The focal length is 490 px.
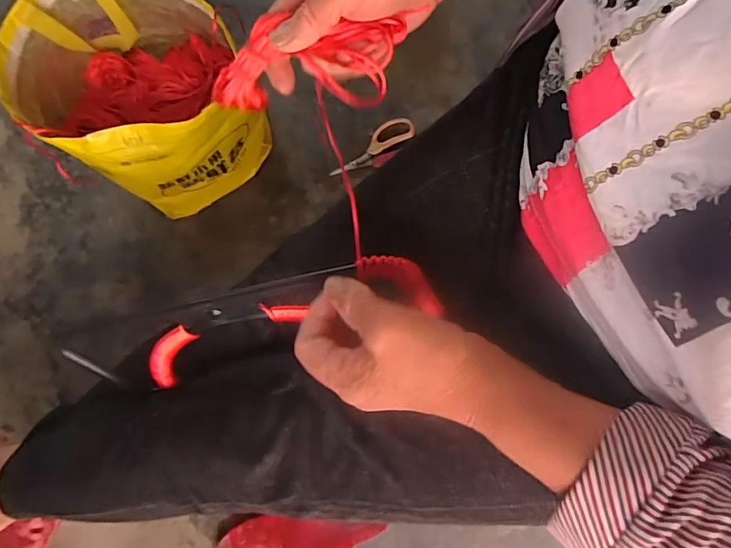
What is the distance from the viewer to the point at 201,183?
69.2 cm

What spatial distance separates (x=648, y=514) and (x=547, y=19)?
317 millimetres

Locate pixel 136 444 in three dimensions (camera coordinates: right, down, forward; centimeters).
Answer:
(-21.1, 15.6, 48.3)

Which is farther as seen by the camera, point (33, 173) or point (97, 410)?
point (33, 173)

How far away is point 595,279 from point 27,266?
80.7 cm

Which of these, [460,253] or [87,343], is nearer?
[460,253]

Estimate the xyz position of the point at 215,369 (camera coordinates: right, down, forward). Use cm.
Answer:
(-14.1, 8.9, 48.2)

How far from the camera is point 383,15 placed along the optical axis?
317mm

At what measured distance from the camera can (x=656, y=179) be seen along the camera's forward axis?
0.245m

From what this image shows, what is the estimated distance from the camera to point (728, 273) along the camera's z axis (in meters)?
0.215

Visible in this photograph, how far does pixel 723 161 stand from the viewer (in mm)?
219

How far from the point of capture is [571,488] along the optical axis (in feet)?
0.851

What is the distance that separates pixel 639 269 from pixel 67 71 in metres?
0.705

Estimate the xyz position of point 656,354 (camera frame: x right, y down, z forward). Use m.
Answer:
(0.163, 0.045, 0.274)

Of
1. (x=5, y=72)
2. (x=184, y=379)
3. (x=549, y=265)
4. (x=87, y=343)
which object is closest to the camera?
(x=549, y=265)

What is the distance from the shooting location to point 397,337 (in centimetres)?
27.0

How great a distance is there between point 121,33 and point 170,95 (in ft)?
0.468

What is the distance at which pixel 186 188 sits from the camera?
2.265 feet

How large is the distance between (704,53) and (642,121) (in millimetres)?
42

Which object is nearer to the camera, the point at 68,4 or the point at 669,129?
the point at 669,129

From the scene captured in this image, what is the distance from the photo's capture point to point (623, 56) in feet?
0.778

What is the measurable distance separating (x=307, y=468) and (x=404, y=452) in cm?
8.2

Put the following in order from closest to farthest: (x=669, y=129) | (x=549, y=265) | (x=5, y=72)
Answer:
(x=669, y=129) < (x=549, y=265) < (x=5, y=72)
